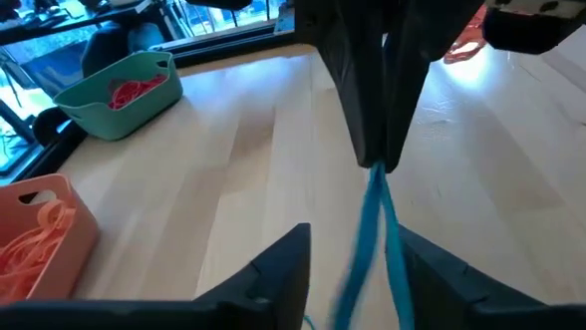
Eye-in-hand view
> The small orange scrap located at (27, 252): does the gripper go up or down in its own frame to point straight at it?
Shift down.
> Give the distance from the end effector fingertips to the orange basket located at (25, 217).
33.8 centimetres away.
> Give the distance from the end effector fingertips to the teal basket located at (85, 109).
41.8 centimetres away.
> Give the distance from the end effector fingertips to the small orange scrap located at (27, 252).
29.8 centimetres away.
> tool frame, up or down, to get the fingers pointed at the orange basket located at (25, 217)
Go down.
